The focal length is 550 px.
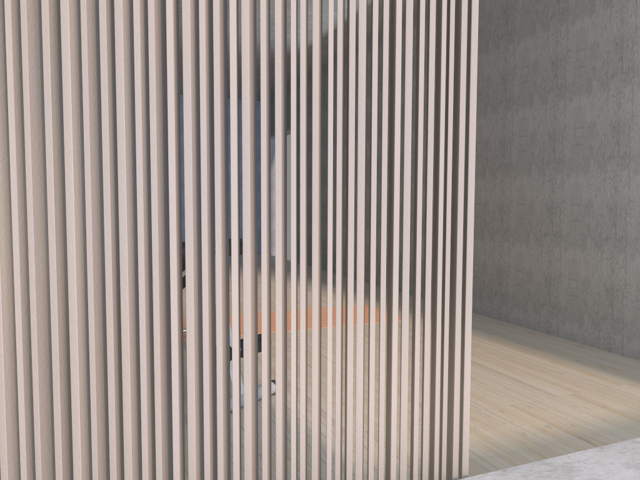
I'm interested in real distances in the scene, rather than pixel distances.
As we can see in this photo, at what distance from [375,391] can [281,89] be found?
194 centimetres

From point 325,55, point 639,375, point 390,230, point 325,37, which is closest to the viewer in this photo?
point 390,230

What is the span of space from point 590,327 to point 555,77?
1691mm

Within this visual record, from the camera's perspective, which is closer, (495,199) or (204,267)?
(204,267)

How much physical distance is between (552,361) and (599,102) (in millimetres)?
1636

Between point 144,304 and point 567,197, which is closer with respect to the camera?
point 144,304

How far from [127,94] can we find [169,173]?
0.52ft

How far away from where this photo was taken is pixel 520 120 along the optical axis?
162 inches

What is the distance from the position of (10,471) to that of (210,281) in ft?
1.58

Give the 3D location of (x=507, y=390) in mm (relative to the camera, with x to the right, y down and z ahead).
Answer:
(927, 744, 2744)

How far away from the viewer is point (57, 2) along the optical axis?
984mm

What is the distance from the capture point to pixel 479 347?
3.56 meters

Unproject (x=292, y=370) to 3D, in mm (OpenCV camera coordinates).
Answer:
(-59, 275, 1169)

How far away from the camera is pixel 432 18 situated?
4.10ft

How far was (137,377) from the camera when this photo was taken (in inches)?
42.3

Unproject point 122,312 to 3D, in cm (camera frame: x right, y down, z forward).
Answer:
(-37, 14, 103)

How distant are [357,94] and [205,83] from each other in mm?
5694

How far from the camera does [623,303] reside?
3.35m

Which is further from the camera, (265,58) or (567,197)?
(567,197)

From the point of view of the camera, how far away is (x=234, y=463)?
3.72ft

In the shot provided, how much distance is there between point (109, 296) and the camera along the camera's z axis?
1.02 meters

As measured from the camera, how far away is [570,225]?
3.70 m

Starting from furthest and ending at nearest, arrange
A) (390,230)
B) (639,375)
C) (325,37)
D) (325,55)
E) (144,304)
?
(325,55) → (325,37) → (639,375) → (390,230) → (144,304)
